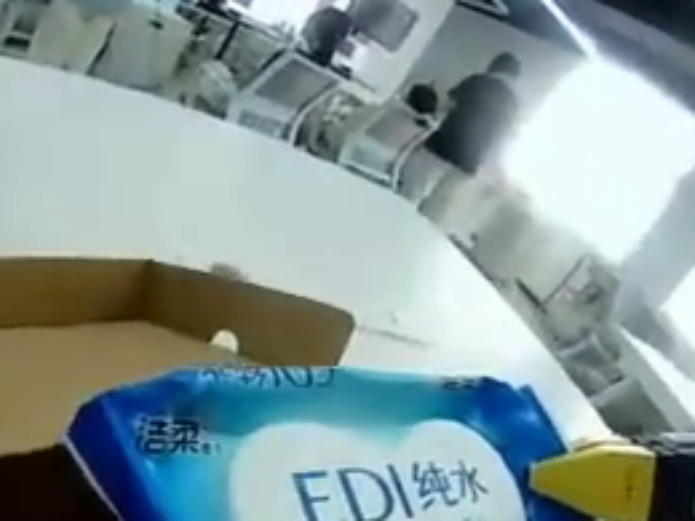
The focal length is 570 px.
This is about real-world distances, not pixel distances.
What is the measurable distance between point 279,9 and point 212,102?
913 millimetres

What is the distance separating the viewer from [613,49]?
436.9cm

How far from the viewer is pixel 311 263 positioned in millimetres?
625

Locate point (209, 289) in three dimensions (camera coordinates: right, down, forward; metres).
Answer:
(-0.076, 0.016, 0.308)

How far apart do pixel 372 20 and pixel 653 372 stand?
2510mm

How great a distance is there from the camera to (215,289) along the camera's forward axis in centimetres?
30.7

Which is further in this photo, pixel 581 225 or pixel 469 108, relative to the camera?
pixel 581 225

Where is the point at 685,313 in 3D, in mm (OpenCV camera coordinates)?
(2529, 225, 3651)

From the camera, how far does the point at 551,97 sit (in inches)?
187.23

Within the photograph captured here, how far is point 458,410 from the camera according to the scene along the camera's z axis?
19.6 centimetres

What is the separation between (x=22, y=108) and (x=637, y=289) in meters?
4.267

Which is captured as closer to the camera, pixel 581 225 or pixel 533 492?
pixel 533 492

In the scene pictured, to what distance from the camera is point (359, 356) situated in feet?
1.669

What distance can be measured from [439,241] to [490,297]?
0.577 ft

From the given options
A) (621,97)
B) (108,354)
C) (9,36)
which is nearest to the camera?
(108,354)

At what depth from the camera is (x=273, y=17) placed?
3.061 metres

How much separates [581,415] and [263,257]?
0.552 meters

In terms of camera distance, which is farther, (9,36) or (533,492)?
(9,36)

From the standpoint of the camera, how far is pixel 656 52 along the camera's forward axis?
396.8 cm

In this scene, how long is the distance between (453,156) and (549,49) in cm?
255.5

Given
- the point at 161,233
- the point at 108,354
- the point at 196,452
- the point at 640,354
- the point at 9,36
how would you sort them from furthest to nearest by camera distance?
the point at 9,36 > the point at 640,354 > the point at 161,233 > the point at 108,354 > the point at 196,452

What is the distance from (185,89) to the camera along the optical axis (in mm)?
2696

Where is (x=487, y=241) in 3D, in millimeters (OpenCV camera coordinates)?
(1128, -183, 4461)
